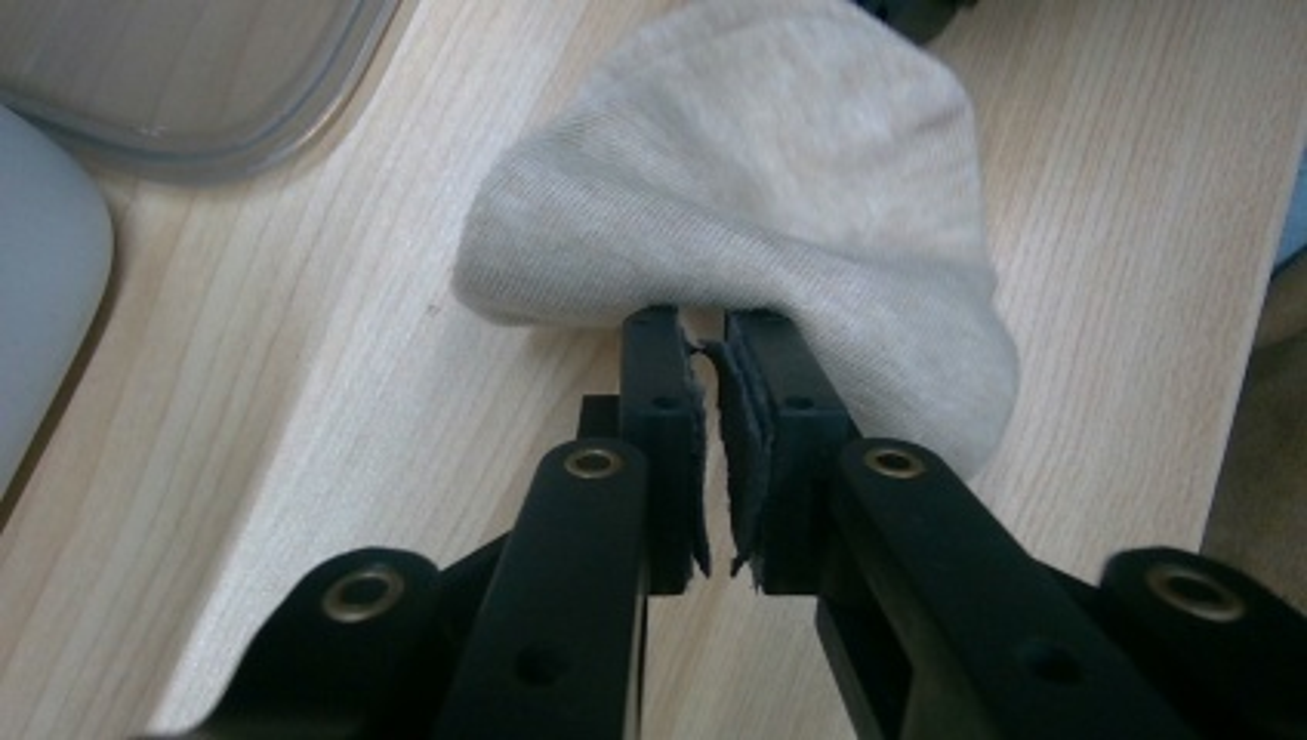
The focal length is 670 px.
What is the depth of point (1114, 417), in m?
0.13
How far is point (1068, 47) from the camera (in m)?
0.15
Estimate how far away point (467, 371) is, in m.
0.14
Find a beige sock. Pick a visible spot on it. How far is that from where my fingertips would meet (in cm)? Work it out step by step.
Where the fingertips would meet: at (683, 341), depth ≈ 10.8 cm
Beige sock: at (756, 201), depth ≈ 11.5 cm
Forward = object depth − fingertip depth = 11.5 − 10.8 = 0.7 cm
Right of the fingertips ≈ 1.3 cm
Down from the fingertips ≈ -2.4 cm
Total distance = √(forward² + right² + down²) = √(0.7² + 1.3² + (-2.4)²) = 2.8 cm
